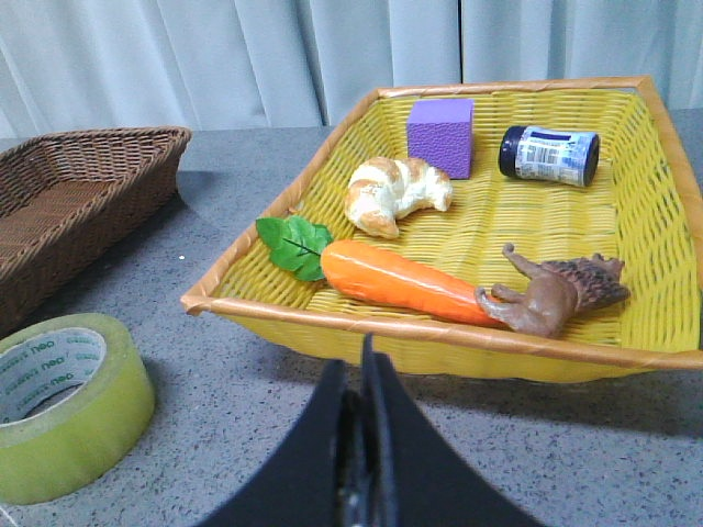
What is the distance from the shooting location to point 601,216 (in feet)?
1.47

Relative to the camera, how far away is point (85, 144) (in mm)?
662

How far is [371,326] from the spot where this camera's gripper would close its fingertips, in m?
0.17

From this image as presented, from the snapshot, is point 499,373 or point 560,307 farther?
point 560,307

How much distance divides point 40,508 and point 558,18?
67.1cm

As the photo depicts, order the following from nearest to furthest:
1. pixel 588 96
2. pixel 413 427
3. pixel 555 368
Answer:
pixel 413 427 < pixel 555 368 < pixel 588 96

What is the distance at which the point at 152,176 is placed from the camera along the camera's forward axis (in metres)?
0.56

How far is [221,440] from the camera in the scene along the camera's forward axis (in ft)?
1.06

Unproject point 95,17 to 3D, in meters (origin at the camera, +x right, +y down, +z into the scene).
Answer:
(-0.361, -0.334, 0.778)

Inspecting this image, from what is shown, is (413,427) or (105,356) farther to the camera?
(105,356)

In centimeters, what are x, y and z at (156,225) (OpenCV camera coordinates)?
(-20.3, -2.7, 57.6)

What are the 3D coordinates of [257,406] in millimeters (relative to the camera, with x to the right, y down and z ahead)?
(-57, 98, 342)

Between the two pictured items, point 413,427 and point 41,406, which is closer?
point 413,427

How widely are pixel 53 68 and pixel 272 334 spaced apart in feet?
2.41

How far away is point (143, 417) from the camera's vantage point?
33.9 centimetres

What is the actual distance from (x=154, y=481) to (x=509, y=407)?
205 millimetres

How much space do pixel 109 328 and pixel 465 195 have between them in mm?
327

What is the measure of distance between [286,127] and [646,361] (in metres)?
0.62

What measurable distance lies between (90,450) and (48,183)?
0.48m

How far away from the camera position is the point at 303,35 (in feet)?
2.33

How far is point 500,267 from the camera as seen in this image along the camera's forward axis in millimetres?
415

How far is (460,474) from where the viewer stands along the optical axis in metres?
0.07

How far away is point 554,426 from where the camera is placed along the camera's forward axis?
0.979ft

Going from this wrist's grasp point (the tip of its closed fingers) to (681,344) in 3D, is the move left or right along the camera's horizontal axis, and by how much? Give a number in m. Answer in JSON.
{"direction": "right", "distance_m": 0.161}

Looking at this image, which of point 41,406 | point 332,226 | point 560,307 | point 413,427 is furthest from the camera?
point 332,226

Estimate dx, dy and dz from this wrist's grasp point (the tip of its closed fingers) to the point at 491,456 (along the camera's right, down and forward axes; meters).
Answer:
(0.073, 0.077, 0.172)

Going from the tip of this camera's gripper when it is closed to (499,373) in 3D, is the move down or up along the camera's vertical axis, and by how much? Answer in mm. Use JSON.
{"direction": "down", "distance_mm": 37}
